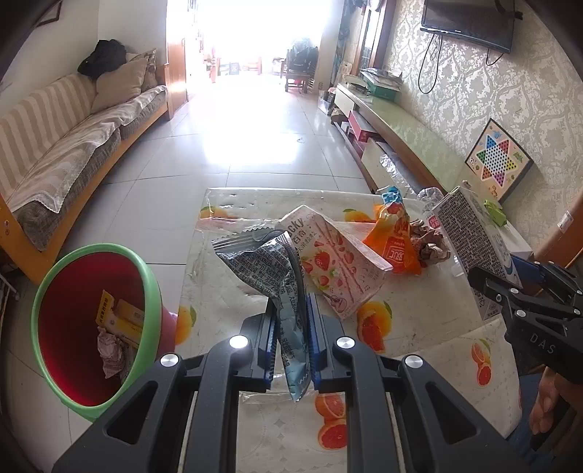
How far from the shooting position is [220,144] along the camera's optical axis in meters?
1.37

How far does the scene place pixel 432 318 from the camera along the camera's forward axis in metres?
0.27

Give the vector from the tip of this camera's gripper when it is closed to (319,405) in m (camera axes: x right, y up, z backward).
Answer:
(0.029, -0.135, -0.061)

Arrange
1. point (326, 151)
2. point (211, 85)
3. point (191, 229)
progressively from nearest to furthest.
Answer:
point (191, 229)
point (326, 151)
point (211, 85)

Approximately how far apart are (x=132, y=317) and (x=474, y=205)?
1.681 feet

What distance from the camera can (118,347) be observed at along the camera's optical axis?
0.27 meters

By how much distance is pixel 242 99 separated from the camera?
2162mm

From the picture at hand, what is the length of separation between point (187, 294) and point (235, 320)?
0.07 metres

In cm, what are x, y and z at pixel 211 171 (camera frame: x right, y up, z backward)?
(-45.4, 41.3, -115.8)

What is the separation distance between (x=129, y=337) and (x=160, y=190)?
950 mm

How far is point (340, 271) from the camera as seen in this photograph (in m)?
0.26

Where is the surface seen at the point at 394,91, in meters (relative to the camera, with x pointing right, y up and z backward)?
(0.795, 1.198, -1.302)

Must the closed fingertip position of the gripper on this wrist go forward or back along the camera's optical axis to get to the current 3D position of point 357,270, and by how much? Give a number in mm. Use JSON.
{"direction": "forward", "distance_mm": 123}

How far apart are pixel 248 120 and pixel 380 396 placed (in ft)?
6.71

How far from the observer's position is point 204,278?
0.890 feet

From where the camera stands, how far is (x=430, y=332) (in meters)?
0.25

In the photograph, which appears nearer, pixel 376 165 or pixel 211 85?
pixel 376 165

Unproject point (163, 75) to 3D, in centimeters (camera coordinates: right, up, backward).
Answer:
(-114.5, 151.0, -130.0)

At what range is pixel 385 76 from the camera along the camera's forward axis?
125.4 centimetres

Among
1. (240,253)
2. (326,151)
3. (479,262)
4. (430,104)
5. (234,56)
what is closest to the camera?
(240,253)

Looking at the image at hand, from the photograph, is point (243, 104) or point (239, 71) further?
point (239, 71)

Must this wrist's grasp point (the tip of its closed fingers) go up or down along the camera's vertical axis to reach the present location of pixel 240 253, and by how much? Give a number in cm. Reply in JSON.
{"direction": "up", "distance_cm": 3.1}

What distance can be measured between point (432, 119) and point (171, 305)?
1.66 metres

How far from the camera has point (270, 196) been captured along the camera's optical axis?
15.13 inches

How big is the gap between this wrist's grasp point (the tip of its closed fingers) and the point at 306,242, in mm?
161

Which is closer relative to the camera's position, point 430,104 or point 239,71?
point 430,104

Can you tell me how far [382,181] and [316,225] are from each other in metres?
0.90
